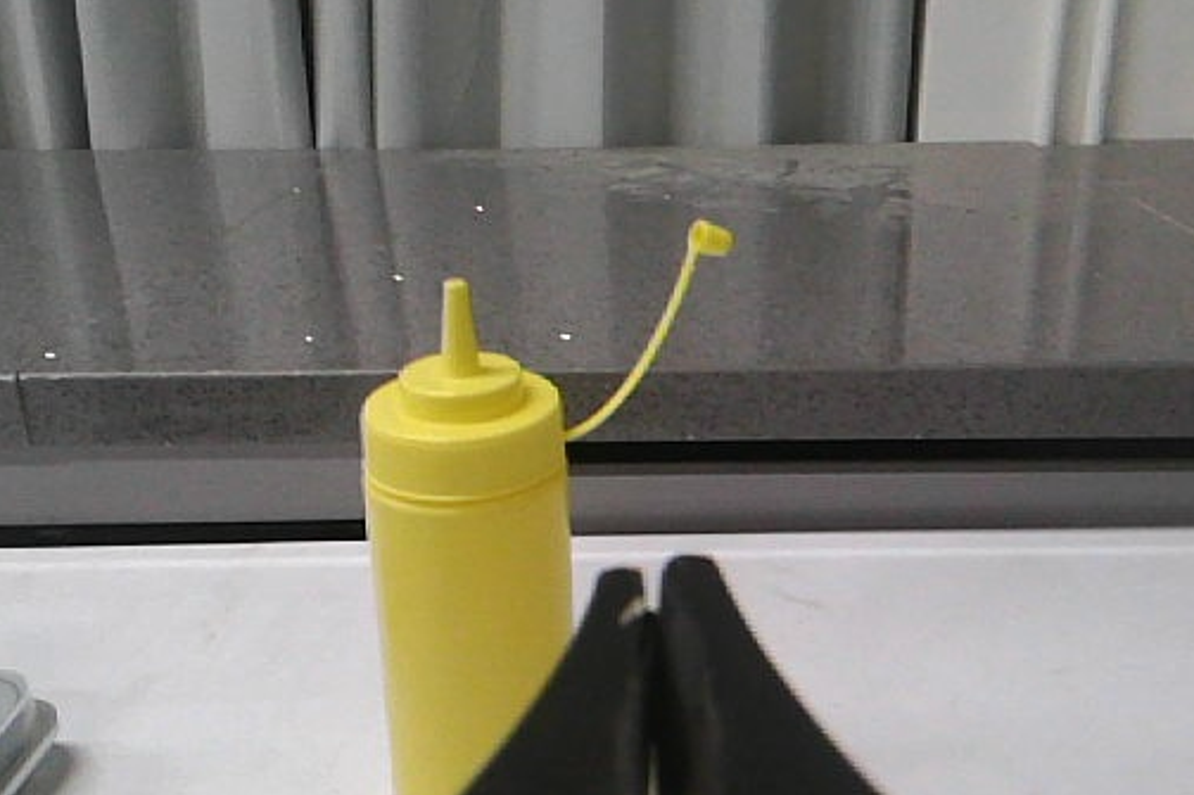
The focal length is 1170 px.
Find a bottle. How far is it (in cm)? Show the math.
Location: (464, 454)
Edges: (363, 451), (567, 536)
Span in the image = sqrt((567 - 363)**2 + (536 - 451)**2) = 221 px
Real span ~ 6.9 cm
Distance = focal length * real span / span in the image = 1170 * 6.9 / 221 = 36.5 cm
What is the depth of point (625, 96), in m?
1.17
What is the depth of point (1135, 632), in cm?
51.8
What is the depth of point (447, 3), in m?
1.14
